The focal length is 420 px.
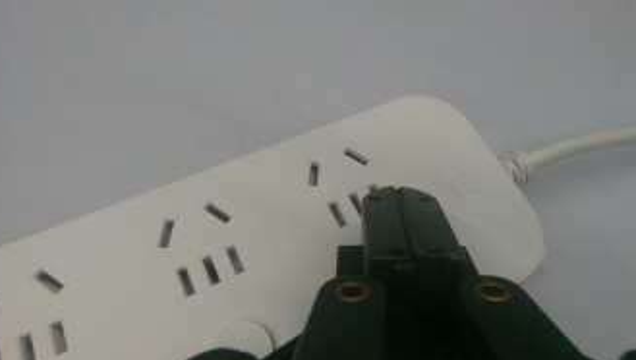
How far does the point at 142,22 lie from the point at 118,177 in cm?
7.9

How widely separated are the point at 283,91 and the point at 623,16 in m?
0.19

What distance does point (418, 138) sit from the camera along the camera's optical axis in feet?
0.44

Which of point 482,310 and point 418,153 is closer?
point 482,310

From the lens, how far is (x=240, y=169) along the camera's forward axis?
127mm

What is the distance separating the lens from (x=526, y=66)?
19.1cm

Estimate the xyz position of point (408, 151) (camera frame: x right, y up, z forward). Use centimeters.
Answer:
(2.9, 0.9, 13.1)

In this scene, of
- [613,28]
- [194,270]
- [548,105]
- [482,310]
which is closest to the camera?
[482,310]

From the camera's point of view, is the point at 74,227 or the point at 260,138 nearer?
the point at 74,227

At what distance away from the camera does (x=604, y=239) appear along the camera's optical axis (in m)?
0.15

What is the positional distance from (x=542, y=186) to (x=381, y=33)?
0.324 ft

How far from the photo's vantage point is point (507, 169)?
0.14 m

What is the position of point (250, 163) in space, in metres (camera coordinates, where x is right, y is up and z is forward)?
(-0.020, 0.005, 0.128)

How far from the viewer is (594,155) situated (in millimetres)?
169

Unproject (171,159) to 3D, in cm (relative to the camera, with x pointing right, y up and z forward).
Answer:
(-5.4, 0.7, 15.9)

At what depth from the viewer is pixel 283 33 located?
0.19 meters

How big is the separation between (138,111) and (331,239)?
100 mm

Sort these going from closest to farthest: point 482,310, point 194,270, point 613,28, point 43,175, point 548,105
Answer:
point 482,310 → point 194,270 → point 43,175 → point 548,105 → point 613,28

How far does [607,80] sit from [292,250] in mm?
175

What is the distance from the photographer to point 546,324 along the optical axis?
59mm

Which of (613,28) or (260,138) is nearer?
(260,138)

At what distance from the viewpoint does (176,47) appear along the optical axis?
18.7cm

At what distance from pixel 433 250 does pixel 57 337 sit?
0.296ft
